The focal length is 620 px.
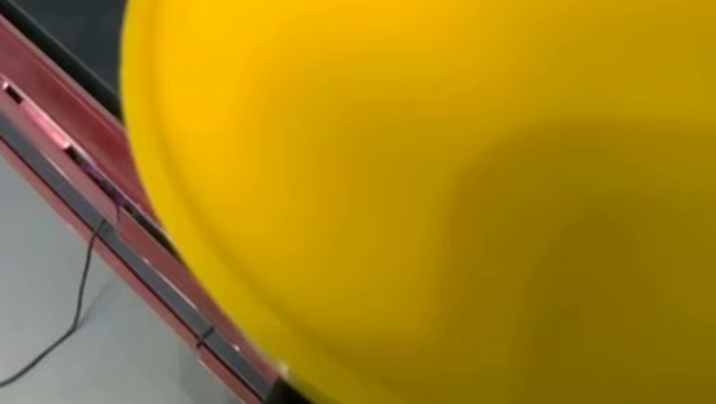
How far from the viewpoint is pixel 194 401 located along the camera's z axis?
1162 mm

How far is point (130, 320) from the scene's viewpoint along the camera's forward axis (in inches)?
48.80

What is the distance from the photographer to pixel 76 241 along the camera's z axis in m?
1.297

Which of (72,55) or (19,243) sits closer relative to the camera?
(72,55)

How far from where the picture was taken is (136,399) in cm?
118.5

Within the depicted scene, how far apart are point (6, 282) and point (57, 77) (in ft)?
3.521

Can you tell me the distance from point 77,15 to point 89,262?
983mm

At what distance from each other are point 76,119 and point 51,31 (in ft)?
0.187

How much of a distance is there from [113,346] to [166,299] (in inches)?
5.59

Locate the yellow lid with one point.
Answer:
(598,198)

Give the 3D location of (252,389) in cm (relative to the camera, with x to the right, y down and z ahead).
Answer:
(-18.4, 33.9, 111.4)

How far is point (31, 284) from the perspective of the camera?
128.2 cm

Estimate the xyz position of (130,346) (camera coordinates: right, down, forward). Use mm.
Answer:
(-427, 279, 1222)

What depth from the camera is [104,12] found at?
0.398 metres

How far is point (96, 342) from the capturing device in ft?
4.058

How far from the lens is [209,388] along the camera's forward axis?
1162 millimetres

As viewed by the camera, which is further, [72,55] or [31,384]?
[31,384]
